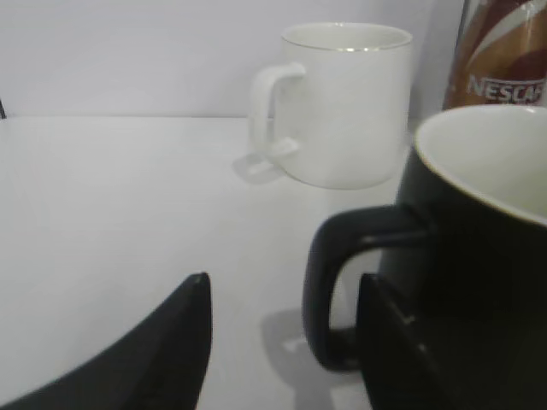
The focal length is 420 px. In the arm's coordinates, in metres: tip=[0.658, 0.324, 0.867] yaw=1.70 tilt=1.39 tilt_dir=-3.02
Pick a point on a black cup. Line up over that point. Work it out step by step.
Black cup: at (489, 187)
Where the gripper would land: (275, 402)
Error right in the image ~ 0.077 m
Error up in the image ~ 0.048 m
Image right, in the arm's axes = (cos(yaw), sin(yaw)) = (cos(1.70), sin(1.70)) = (-0.129, 0.992)
Image up, in the arm's axes = (-sin(yaw), cos(yaw)) = (-0.992, -0.129)
Move = error right * image right + error up * image up = 0.077 * (-0.129, 0.992) + 0.048 * (-0.992, -0.129) = (-0.058, 0.070) m
Target = tip + move = (0.658, 0.324) + (-0.058, 0.070) = (0.600, 0.394) m
Length of the move = sqrt((-0.058)**2 + 0.070**2) = 0.091 m
Lined up to begin with (within 0.02 m)? 0.091 >= 0.02, so no
